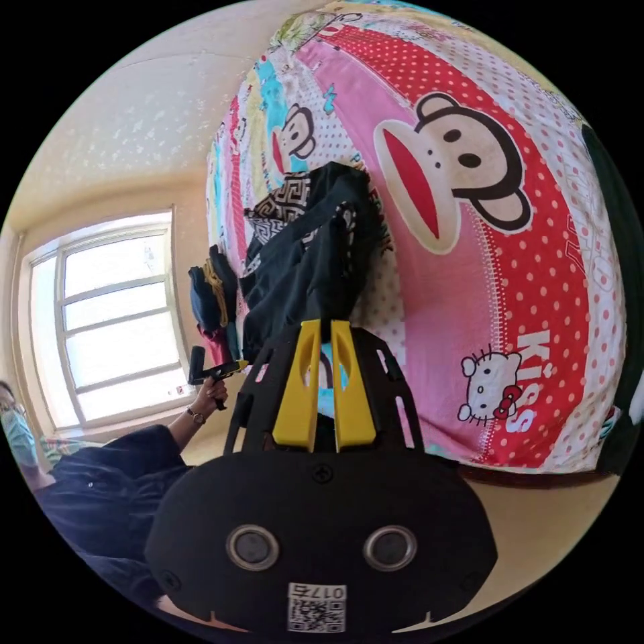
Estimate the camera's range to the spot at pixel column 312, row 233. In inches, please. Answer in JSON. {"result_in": 10.9}
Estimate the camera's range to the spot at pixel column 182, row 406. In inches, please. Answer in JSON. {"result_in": 50.8}
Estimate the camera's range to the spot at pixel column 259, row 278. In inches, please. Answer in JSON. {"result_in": 17.3}
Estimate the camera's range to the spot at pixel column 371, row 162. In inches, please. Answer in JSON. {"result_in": 7.6}
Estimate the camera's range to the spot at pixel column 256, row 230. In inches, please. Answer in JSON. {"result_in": 16.1}
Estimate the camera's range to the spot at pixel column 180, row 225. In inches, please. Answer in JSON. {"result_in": 46.0}
